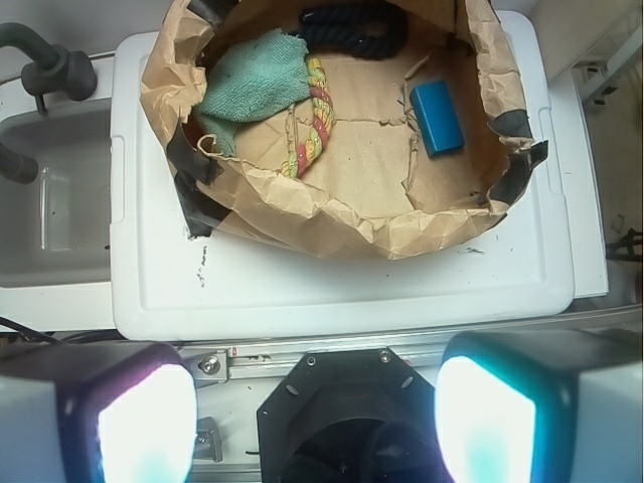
To get the white lid near (x=342, y=287) onto the teal cloth near (x=253, y=85), is the required image direction down or up?
(A) up
(B) down
Answer: A
Is the blue block near (x=438, y=118) more than 0.81 in wide from edge to edge?
(A) Yes
(B) No
Answer: A
Horizontal direction for moving the blue block near (x=438, y=118) to the teal cloth near (x=253, y=85)? (left/right)
(A) right
(B) left
Answer: B
If someone slid the white lid near (x=342, y=287) over to the blue block near (x=438, y=118), would it travel up or down in the frame?
(A) up
(B) down
Answer: A
